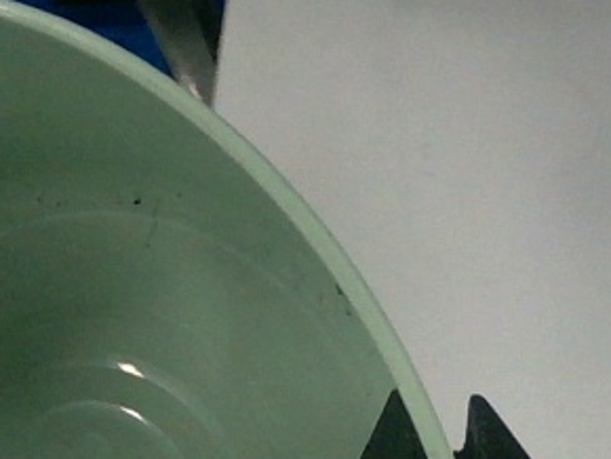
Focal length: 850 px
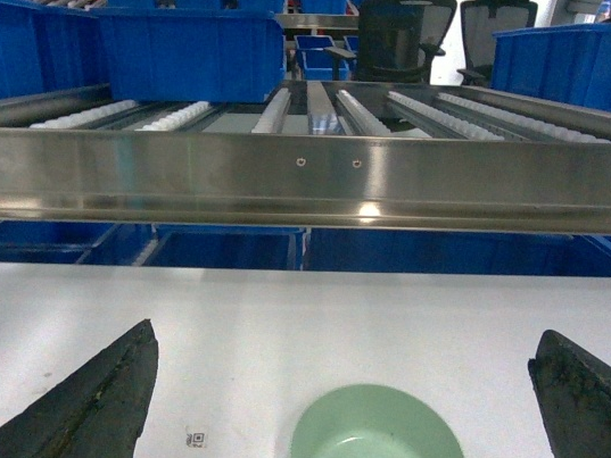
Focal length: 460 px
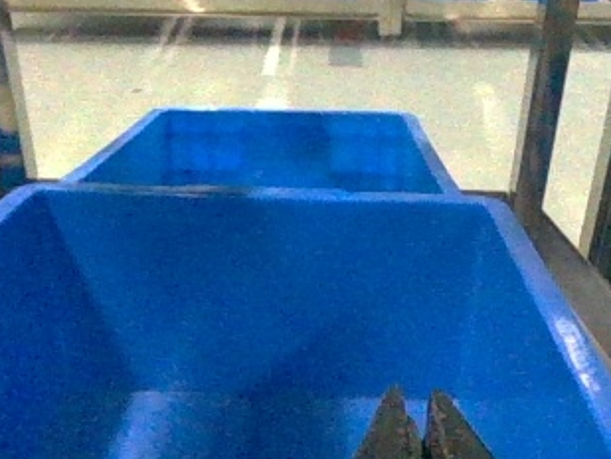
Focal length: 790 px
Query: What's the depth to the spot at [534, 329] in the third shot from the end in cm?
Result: 31.0 cm
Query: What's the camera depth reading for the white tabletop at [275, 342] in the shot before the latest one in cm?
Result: 45.6 cm
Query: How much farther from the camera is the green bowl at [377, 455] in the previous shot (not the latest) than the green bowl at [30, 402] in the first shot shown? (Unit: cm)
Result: 22.7 cm
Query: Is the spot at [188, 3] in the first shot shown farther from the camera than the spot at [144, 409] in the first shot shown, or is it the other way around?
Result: the spot at [188, 3] in the first shot shown
